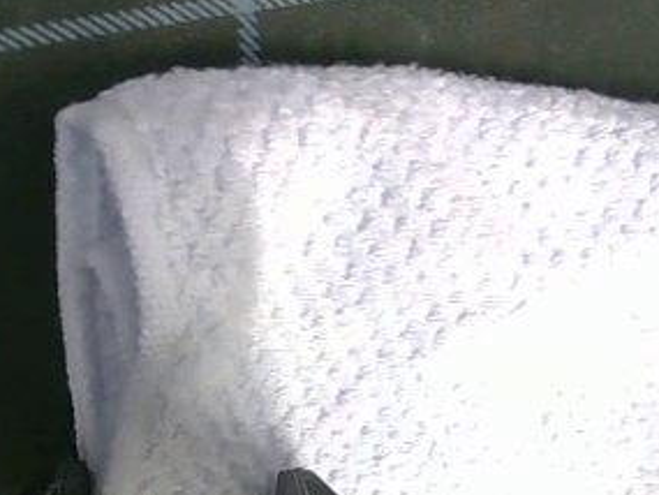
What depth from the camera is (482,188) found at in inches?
5.88

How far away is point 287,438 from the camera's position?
14.0 cm

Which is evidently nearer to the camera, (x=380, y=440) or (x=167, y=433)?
(x=167, y=433)

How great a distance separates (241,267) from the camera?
13.0cm

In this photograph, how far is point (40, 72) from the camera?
0.128 m

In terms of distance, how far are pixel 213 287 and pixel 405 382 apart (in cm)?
3.9

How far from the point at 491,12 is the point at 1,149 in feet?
0.276

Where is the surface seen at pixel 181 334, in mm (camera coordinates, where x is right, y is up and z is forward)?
(-21, -12, 127)

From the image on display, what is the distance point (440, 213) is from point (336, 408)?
34 millimetres

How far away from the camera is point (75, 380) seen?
129 mm

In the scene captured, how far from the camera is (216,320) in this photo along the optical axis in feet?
0.425

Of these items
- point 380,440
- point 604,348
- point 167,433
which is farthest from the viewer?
point 604,348

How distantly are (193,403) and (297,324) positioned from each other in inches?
0.78

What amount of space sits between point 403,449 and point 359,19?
0.070 meters

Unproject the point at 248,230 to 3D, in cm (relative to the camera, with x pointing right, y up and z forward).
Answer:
(-1.2, 0.2, 12.9)

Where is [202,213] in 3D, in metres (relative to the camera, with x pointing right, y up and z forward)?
(-0.018, 0.004, 0.125)

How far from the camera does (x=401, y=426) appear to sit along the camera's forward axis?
0.151 metres

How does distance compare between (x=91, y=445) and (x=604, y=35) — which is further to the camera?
(x=604, y=35)

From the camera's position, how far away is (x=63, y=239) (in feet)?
0.411

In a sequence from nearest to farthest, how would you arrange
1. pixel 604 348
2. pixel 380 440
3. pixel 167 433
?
1. pixel 167 433
2. pixel 380 440
3. pixel 604 348

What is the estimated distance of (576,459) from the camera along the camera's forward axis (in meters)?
0.175

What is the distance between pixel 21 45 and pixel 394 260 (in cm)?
6.3
